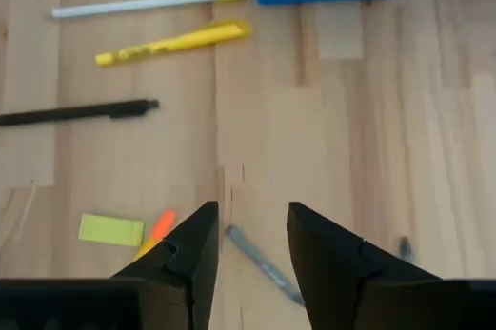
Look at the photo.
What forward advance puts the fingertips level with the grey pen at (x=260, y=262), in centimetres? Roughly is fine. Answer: Counting only the direction the gripper points, the grey pen at (x=260, y=262) is ahead of the jaw tips by 11 cm.
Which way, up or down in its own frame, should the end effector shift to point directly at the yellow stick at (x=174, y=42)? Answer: For pointing at the yellow stick at (x=174, y=42), the required vertical shift in the end effector's frame is up.
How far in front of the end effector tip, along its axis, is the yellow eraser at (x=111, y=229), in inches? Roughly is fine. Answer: Only counting the approach direction, the yellow eraser at (x=111, y=229) is forward of the fingertip plane by 5 in.
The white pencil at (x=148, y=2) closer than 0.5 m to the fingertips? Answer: yep
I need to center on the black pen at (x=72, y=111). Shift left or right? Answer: The lateral correction needed for the black pen at (x=72, y=111) is to the left.
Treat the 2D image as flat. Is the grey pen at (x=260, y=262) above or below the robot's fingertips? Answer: In the 2D image, the grey pen at (x=260, y=262) is below the robot's fingertips.
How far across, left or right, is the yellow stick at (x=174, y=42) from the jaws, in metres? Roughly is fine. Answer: The sideways correction needed to align the end effector with the yellow stick at (x=174, y=42) is 0.06 m left.
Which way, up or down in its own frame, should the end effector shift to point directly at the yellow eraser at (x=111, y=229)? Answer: In the gripper's frame, pointing straight at the yellow eraser at (x=111, y=229) requires the gripper to move down.
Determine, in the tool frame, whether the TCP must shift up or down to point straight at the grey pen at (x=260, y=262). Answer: In gripper coordinates, pointing straight at the grey pen at (x=260, y=262) requires the gripper to move down.
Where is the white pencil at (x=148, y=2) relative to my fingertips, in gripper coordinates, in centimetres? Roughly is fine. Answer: The fingertips will meet the white pencil at (x=148, y=2) after a gripper-frame move of 8 cm left, 9 cm up and 21 cm forward.
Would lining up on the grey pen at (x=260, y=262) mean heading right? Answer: yep
